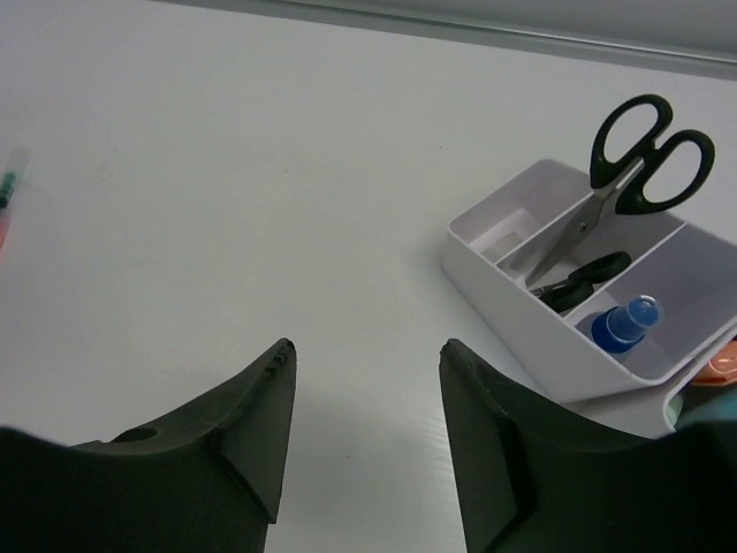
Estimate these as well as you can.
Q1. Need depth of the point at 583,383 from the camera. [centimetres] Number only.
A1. 25.9

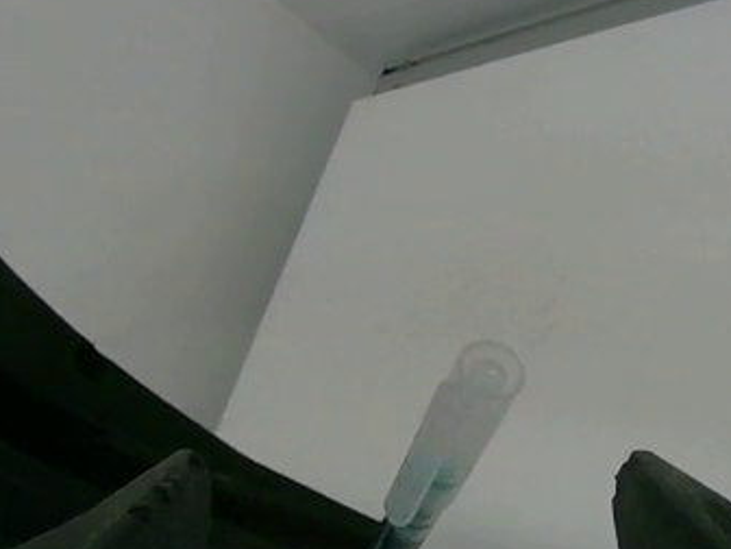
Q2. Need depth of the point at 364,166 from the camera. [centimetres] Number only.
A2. 78.3

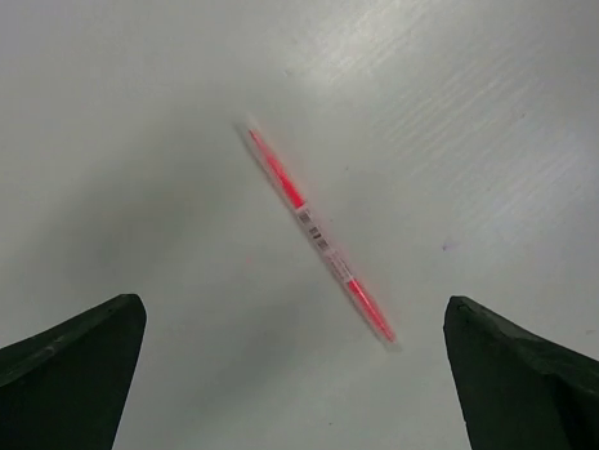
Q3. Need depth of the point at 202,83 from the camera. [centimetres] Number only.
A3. 24.2

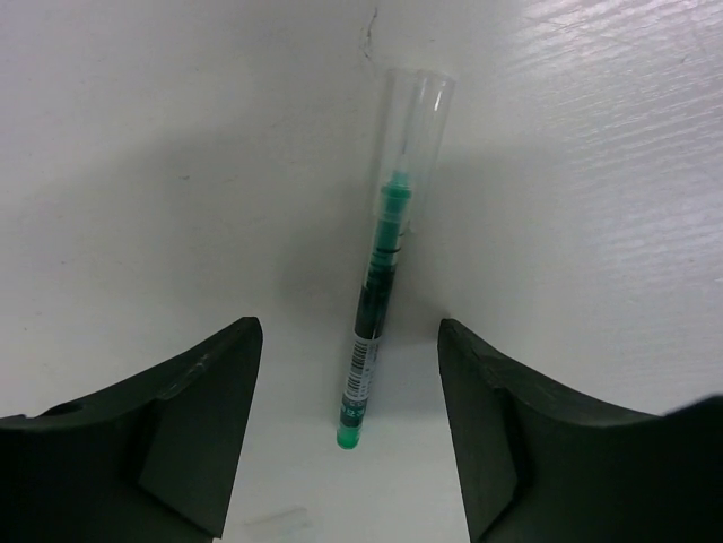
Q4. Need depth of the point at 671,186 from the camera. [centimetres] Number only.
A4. 11.4

